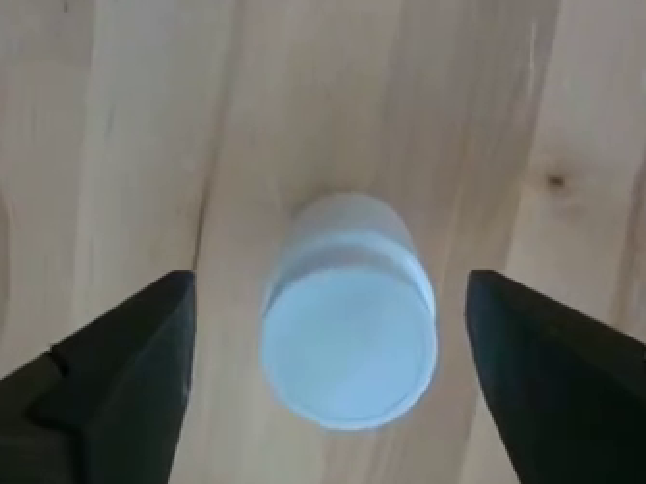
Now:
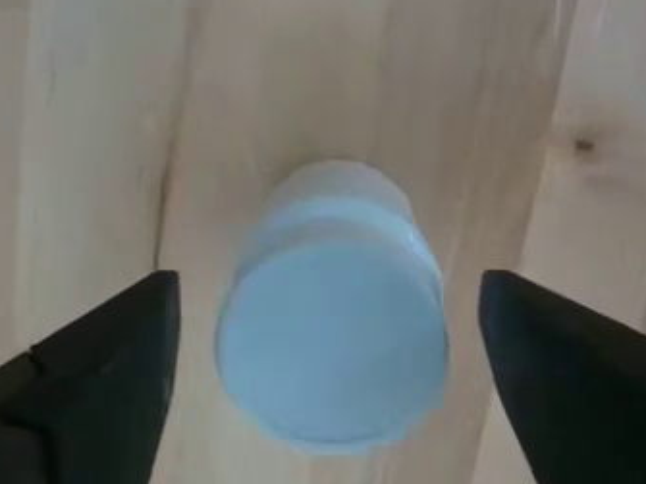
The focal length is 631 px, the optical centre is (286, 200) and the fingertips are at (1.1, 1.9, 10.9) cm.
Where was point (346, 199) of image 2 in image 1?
[357, 229]
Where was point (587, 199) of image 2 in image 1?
[559, 225]
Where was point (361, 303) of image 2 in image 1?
[371, 312]
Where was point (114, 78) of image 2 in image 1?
[161, 122]
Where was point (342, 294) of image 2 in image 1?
[356, 306]
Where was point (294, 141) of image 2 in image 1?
[311, 176]
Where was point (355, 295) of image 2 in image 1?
[366, 307]
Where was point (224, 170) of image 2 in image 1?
[253, 200]
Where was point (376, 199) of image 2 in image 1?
[381, 230]
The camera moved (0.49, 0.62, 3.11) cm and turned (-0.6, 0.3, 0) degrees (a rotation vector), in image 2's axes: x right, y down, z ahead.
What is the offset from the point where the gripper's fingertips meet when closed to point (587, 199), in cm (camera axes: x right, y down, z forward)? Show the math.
Same point in image 1: (559, 225)
Lens distortion: small
With the camera's turn undone = (559, 225) rotated by (0.6, -0.3, 0) degrees = (555, 218)
Disparity in x = 555 - 587 = -32 px
Pixels from centre = 555 - 286 = 269 px
Depth = (focal length × move right - pixels from centre × move ahead) / disparity = (631 × 0.49 - 269 × 3.11) / (-32) = (309.19 - 836.59) / (-32) = -527.4 / (-32) = 16.5 cm
Right of the camera = (x - centre x) × depth / focal length = (587 - 286) × 16.5 / 631 = 7.9 cm
Down from the camera = (y - centre y) × depth / focal length = (199 - 200) × 16.5 / 631 = 0.0 cm
From the fingertips = (right, down, depth) - fingertips = (7.9, 0.0, 16.5) - (1.1, 1.9, 10.9) = (6.8, -1.9, 5.6) cm
Would closing now pinch that exact spot? no
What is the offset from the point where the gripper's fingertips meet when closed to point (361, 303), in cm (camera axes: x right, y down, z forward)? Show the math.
Same point in image 1: (371, 312)
Lens distortion: small
With the camera's turn undone = (371, 312) rotated by (0.6, -0.3, 0) degrees = (367, 305)
Disparity in x = 367 - 361 = 6 px, too small to triangulate
Depth by eye ≈ 11.1 cm
Right of the camera = (x - centre x) × depth / focal length = (361 - 286) × 11.1 / 631 = 1.3 cm
Down from the camera = (y - centre y) × depth / focal length = (303 - 200) × 11.1 / 631 = 1.8 cm
From the fingertips = (right, down, depth) - fingertips = (1.3, 1.8, 11.1) - (1.1, 1.9, 10.9) = (0.2, -0.1, 0.2) cm
Would closing now pinch that exact spot? yes
